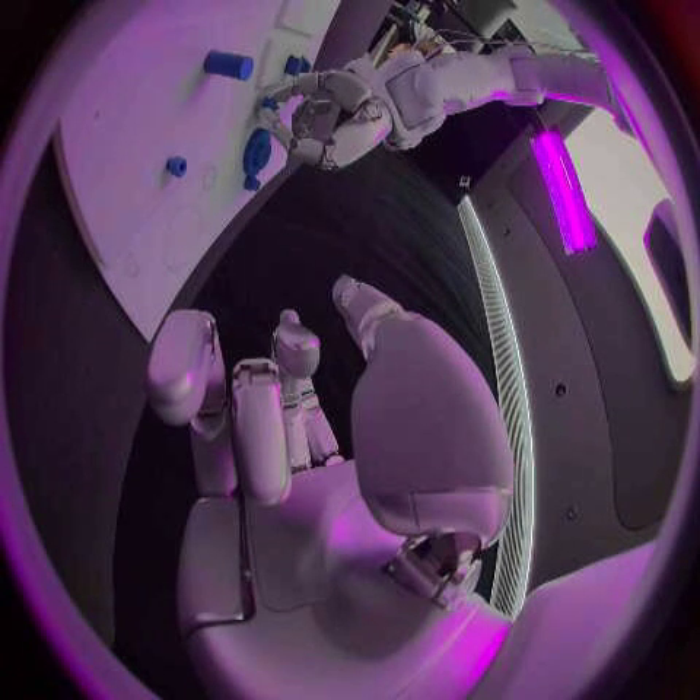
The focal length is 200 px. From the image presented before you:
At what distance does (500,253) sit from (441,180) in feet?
3.640

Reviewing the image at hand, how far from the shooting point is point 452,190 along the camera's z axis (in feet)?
6.926

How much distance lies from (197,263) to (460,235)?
2513mm

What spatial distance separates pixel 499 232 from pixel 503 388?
4.570 ft

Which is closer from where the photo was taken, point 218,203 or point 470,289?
point 218,203

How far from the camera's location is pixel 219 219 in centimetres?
22.5

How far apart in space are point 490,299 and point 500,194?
3.700 ft

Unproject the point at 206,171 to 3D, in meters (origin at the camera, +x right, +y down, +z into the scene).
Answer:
(-0.152, -0.156, 0.148)

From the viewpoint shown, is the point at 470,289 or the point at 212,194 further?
the point at 470,289

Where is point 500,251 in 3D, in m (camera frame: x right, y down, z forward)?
(1.706, -0.859, 1.643)

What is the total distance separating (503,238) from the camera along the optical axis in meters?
1.610

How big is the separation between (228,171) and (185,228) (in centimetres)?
8.3

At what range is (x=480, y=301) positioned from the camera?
5.917 ft

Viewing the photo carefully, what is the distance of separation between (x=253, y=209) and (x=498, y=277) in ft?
7.514

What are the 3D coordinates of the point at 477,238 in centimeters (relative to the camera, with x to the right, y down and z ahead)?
(163.1, -109.5, 194.3)

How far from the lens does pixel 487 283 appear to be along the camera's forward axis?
178.9cm

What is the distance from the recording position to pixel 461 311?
1.430 m

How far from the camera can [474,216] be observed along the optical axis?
6.535 ft

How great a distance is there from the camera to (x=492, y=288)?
1.737 metres

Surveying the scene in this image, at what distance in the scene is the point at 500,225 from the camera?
1.649 m
